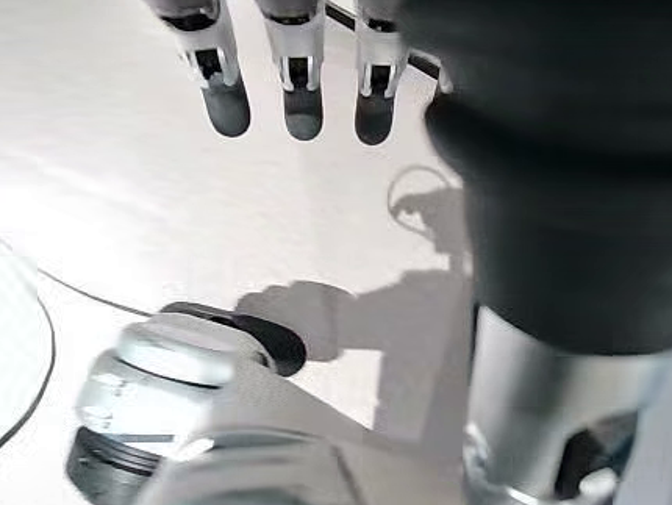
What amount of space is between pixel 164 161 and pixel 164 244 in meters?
0.099

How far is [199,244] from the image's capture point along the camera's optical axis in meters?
0.579

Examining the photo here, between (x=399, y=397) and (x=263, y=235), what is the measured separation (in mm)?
278

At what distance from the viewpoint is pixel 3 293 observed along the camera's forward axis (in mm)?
518

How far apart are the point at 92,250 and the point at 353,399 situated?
0.361 m

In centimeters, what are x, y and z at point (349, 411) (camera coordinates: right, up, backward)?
(1.7, -20.4, -61.1)

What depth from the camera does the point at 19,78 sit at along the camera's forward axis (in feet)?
1.794

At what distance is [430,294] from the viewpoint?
26.11 inches

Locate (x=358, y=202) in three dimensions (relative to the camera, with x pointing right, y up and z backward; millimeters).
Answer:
(31, 68, -652)

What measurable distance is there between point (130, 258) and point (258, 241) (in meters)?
0.149

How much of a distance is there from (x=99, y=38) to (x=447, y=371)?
597mm

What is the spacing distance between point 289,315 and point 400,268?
0.167 meters

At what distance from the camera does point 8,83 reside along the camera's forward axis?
0.544 meters

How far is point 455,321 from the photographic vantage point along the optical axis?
0.668 metres

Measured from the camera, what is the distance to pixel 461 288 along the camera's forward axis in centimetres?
67.8

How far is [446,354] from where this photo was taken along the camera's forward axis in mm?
657

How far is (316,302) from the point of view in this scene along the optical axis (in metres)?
0.616

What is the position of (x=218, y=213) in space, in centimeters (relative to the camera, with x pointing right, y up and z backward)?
(-14.5, 4.8, -59.0)
